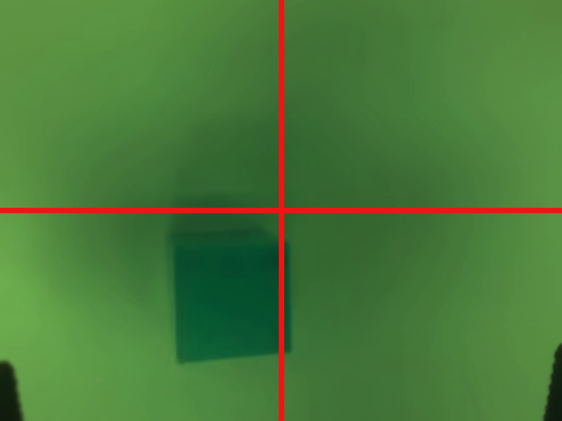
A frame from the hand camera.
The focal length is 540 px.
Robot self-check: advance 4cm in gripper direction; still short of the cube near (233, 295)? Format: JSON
{"answer": true}
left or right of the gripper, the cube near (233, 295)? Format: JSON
{"answer": "left"}
